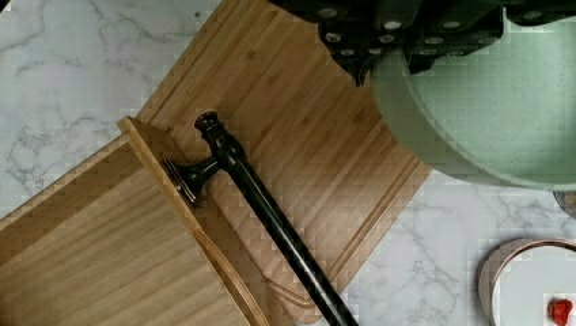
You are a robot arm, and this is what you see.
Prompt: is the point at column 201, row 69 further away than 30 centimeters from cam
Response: yep

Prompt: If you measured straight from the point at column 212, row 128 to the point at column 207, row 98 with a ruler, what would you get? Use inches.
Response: approx. 3.8 inches

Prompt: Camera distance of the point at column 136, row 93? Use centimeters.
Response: approx. 49.5 centimeters

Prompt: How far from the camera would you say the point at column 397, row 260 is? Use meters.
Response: approx. 0.455 meters

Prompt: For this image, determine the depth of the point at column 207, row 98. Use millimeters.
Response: approx. 473 millimeters

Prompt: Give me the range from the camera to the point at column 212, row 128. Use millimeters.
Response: approx. 389 millimeters

